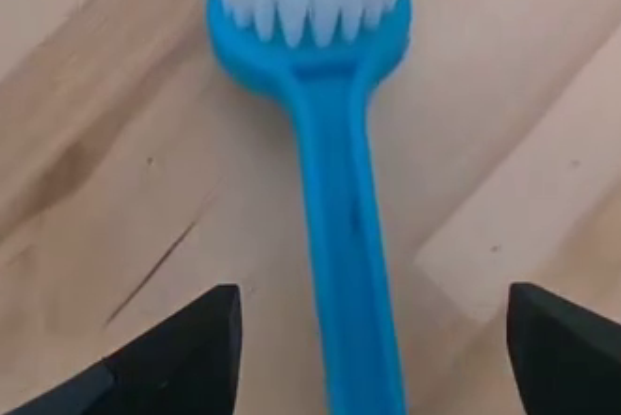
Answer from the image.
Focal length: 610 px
**sideways + vertical offset from gripper axis to the blue brush
Roughly is fine.**
13 mm left, 45 mm up

**What's the remaining forward stroke to the blue brush? Roughly is fine.**
approx. 10 mm

